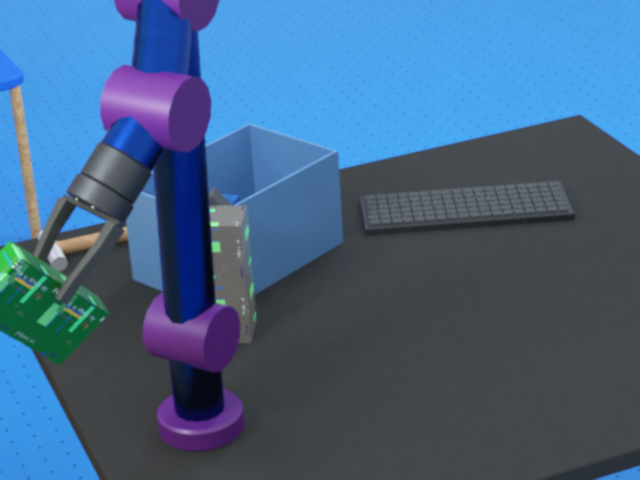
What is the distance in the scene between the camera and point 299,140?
2.89 m

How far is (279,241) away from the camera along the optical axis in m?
2.79

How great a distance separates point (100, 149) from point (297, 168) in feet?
2.92

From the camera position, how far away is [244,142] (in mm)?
2959

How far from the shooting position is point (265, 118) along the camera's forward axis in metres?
5.06

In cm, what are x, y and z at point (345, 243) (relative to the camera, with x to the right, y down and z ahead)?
(4.3, 0.6, 291.6)

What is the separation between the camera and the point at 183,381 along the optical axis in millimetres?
2368

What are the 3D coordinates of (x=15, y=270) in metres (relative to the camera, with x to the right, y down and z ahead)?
(-0.351, 0.035, 1.988)

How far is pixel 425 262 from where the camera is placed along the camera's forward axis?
9.321 ft

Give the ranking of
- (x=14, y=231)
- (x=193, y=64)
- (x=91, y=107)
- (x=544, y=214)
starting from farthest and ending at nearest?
1. (x=91, y=107)
2. (x=14, y=231)
3. (x=544, y=214)
4. (x=193, y=64)

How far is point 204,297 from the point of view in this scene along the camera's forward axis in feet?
7.60

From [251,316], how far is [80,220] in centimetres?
196.1

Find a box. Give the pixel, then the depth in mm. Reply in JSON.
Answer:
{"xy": [41, 308], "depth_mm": 2039}

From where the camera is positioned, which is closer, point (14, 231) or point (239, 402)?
point (239, 402)

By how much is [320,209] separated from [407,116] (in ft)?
7.23

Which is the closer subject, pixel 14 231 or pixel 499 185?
pixel 499 185

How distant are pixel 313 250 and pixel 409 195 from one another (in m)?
0.25

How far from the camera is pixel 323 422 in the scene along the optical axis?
2439mm
